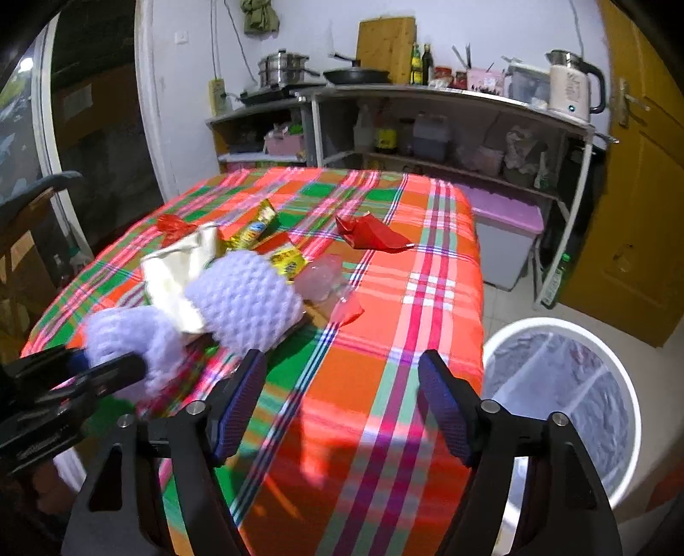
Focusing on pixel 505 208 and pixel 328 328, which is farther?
pixel 505 208

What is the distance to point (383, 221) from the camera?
0.324 meters

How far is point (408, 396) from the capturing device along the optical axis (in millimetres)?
151

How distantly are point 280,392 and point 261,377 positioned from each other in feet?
0.179

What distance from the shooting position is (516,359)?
259 mm

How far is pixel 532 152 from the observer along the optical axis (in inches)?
29.26

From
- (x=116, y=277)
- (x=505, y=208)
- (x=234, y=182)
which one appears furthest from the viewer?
(x=505, y=208)

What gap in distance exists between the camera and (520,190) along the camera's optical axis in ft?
2.969

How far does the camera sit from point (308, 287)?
0.679 ft

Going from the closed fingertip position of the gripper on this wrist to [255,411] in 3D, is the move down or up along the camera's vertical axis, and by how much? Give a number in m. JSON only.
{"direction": "down", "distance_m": 0.041}

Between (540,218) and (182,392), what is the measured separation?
109.3 cm

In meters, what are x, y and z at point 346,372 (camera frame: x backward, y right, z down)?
(-0.167, 0.004, 0.056)

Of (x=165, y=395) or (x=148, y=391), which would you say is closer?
(x=148, y=391)

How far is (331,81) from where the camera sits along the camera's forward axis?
877mm

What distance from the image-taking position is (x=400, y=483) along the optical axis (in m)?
0.109

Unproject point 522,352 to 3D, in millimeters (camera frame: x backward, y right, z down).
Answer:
(-253, 217, 78)

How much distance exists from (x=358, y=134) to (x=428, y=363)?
1251 millimetres

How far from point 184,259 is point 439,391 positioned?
203 mm

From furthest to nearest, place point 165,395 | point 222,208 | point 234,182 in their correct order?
point 234,182 > point 222,208 > point 165,395

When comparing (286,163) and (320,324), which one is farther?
(286,163)

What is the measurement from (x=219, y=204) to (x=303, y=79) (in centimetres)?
105.6

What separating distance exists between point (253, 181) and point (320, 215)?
0.814 feet

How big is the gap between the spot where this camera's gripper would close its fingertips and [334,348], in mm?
54

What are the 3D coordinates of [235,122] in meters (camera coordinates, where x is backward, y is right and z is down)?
(-1.211, -0.600, -0.943)

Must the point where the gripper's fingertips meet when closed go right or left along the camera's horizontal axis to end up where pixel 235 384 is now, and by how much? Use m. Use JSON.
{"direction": "left", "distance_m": 0.040}

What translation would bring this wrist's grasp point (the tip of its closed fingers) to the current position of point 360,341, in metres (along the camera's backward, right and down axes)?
(-0.056, 0.013, 0.003)

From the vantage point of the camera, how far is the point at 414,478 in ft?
0.360
